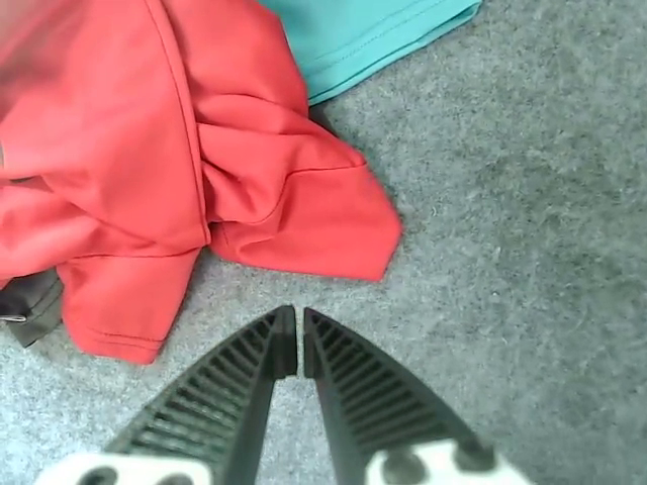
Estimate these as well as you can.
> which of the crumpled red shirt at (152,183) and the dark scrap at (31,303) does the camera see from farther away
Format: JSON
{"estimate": "dark scrap"}
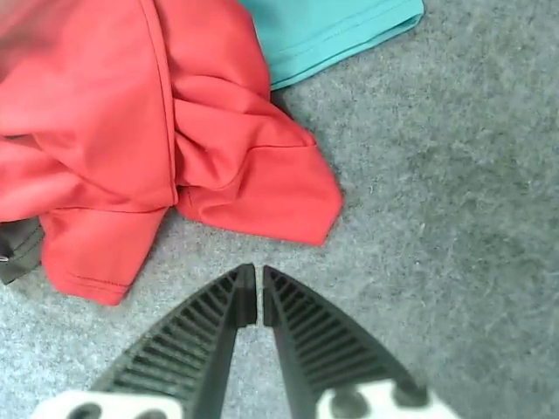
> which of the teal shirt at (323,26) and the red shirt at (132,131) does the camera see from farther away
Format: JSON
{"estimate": "teal shirt"}
